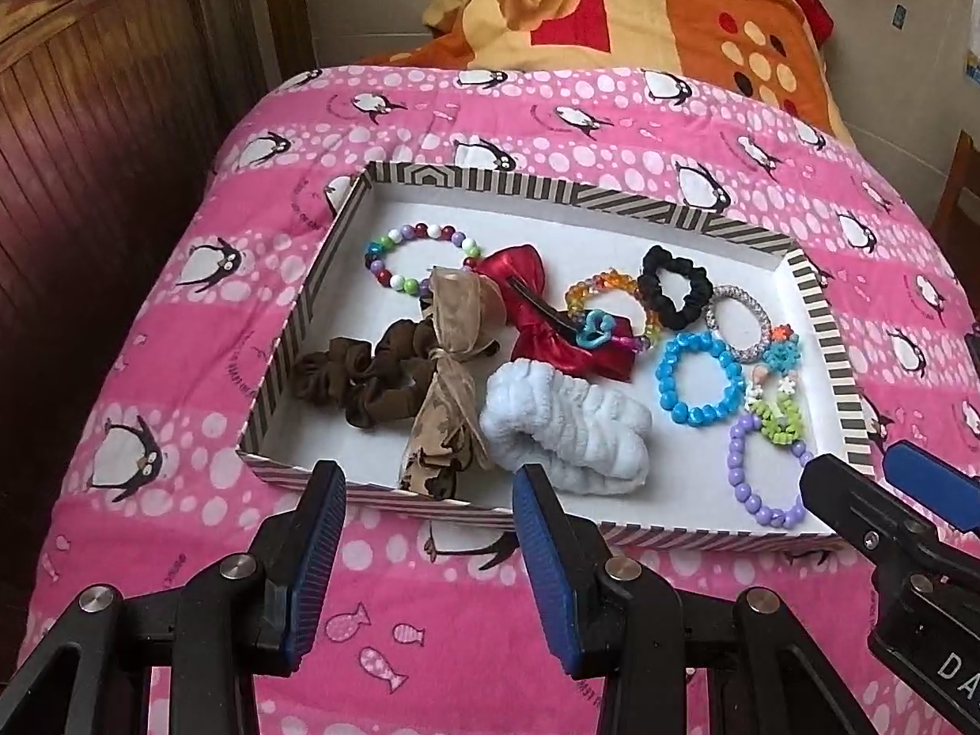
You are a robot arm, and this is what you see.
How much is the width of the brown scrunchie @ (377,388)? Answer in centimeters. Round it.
4 cm
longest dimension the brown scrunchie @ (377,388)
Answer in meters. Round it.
0.07 m
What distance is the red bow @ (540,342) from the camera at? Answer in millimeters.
256 mm
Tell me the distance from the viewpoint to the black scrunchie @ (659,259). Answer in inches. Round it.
12 in
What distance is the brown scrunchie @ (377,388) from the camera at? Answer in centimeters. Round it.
23 cm
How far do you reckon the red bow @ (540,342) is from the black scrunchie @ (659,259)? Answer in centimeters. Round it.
12 cm
